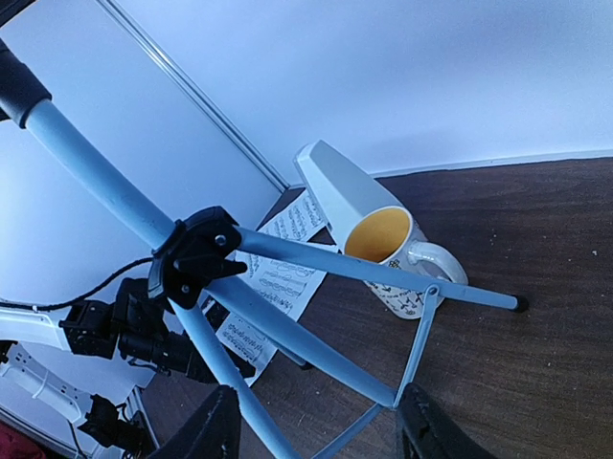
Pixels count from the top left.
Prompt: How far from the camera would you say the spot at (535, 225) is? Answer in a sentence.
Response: The photo places the spot at (535, 225) at a depth of 34.2 centimeters.

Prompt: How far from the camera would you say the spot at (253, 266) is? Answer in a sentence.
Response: The photo places the spot at (253, 266) at a depth of 74.3 centimeters.

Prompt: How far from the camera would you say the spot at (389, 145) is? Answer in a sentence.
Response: The photo places the spot at (389, 145) at a depth of 60.5 centimeters.

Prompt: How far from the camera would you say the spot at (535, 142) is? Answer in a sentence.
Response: The photo places the spot at (535, 142) at a depth of 39.9 centimeters.

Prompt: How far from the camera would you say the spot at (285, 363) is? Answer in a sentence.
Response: The photo places the spot at (285, 363) at a depth of 46.4 centimeters.

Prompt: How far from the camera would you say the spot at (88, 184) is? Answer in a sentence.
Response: The photo places the spot at (88, 184) at a depth of 13.6 centimeters.

